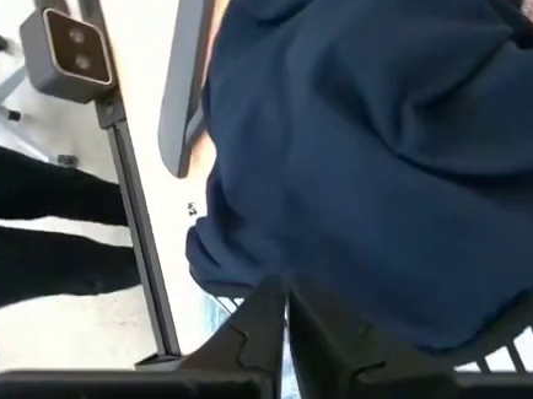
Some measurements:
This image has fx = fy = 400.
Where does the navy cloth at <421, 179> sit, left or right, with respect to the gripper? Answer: right
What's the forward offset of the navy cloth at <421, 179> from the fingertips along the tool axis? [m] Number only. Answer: 0.006
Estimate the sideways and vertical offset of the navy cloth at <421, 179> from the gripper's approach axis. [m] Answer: right: 0.037, up: 0.029
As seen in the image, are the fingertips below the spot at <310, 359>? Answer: no
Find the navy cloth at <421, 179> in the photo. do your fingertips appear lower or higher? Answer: lower
